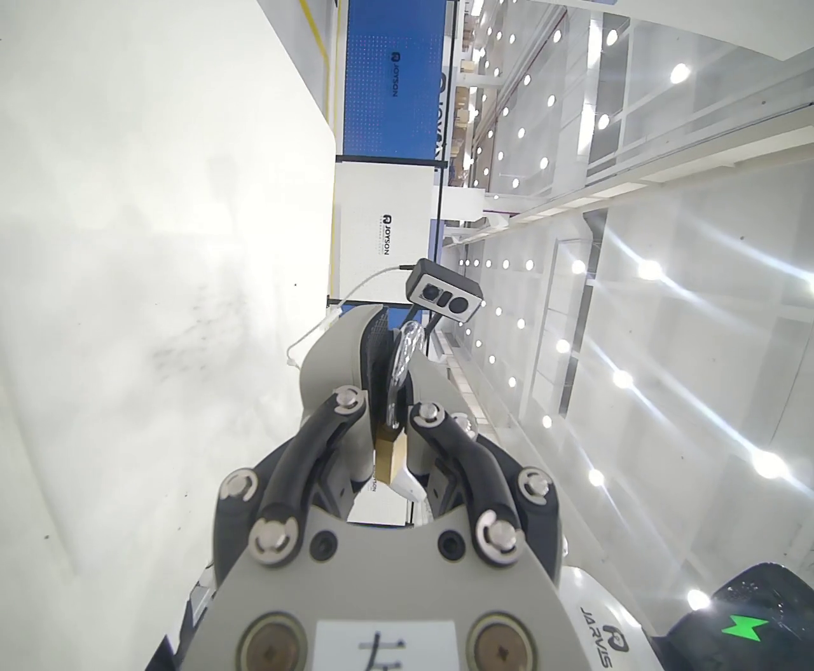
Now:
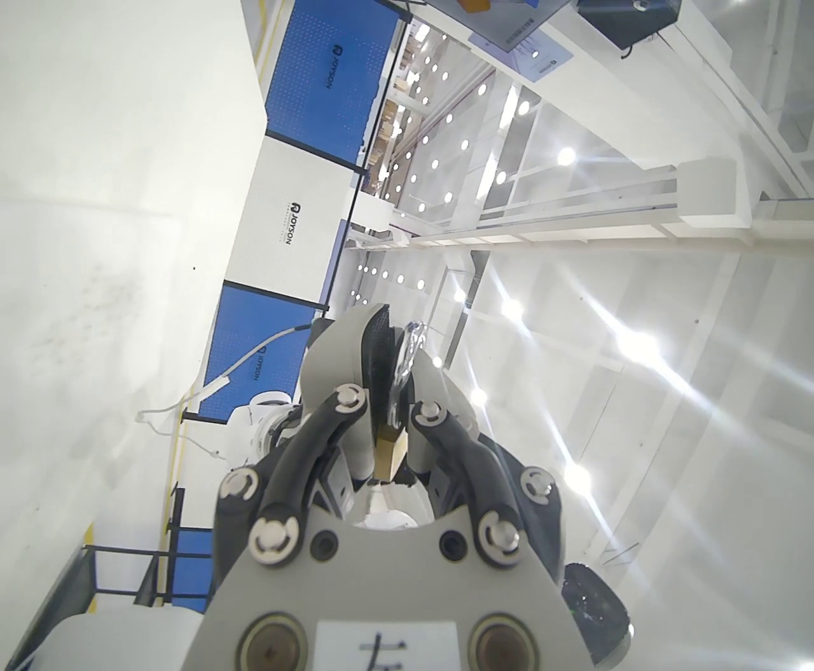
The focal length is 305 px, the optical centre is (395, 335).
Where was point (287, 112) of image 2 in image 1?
[363, 134]
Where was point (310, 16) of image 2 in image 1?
[365, 37]
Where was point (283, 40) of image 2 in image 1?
[346, 69]
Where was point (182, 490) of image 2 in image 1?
hidden
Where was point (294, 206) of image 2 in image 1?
[385, 218]
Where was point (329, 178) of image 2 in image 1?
[413, 181]
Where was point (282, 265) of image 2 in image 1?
[385, 275]
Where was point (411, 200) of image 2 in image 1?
[503, 179]
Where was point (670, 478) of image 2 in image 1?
out of view
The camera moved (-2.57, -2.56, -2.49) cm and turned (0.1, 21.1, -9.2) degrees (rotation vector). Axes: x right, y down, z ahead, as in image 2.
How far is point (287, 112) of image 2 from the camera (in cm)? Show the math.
Match in image 1: (363, 134)
Lens distortion: too large to triangulate
Depth by eye ≈ 261.0 cm
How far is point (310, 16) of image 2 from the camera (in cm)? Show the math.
Match in image 1: (365, 37)
Lens distortion: too large to triangulate
Depth by eye ≈ 241.6 cm
